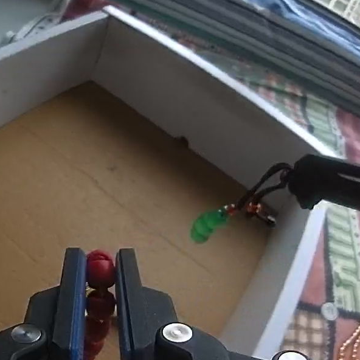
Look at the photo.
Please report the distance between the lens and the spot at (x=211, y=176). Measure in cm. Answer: 43.2cm
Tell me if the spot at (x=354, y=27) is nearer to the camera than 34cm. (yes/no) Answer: no
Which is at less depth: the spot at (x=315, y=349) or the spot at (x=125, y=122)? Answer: the spot at (x=315, y=349)
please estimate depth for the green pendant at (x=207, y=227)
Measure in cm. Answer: 38.0cm
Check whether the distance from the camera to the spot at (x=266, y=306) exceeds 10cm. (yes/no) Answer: yes
